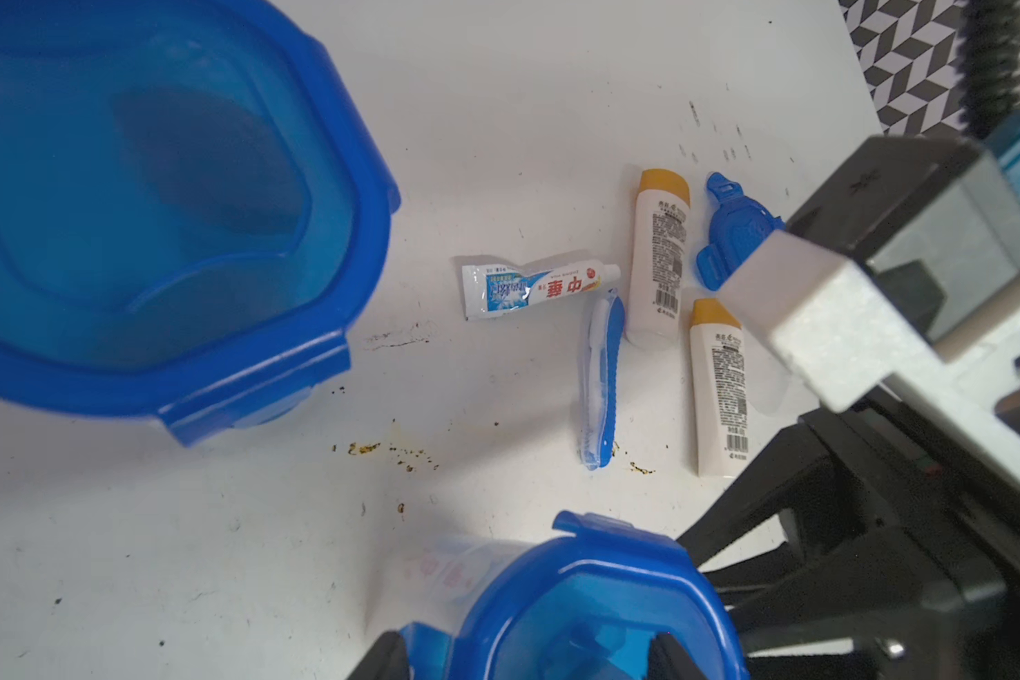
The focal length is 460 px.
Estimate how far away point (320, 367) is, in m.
0.094
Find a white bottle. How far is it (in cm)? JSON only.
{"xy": [662, 193], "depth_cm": 31.9}
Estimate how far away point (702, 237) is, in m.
0.364
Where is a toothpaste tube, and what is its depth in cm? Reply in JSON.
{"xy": [501, 288], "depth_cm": 26.6}
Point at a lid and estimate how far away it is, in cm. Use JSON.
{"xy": [101, 193], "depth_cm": 8.6}
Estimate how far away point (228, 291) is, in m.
0.091
